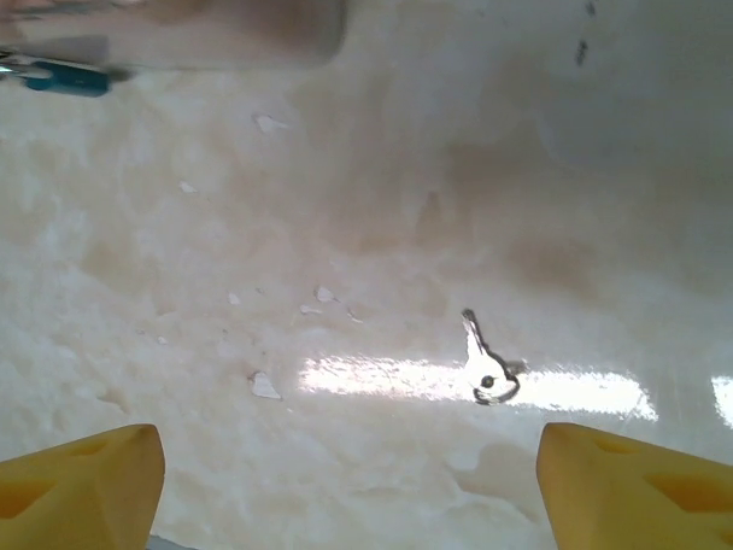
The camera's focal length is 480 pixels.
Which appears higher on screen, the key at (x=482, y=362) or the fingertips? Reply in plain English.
The key at (x=482, y=362) is higher in the 2D image.
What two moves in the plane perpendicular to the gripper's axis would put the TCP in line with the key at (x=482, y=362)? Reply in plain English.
It's 4.8 centimetres right and 3.1 centimetres down.
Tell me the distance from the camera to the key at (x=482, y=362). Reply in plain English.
About 16.9 centimetres from the camera.
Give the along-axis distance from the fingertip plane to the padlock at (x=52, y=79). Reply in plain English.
13.4 centimetres or so.
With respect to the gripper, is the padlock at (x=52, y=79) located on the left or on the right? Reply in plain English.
left
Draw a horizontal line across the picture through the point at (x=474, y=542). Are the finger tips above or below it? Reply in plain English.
In the picture, the finger tips are above the point at (x=474, y=542).
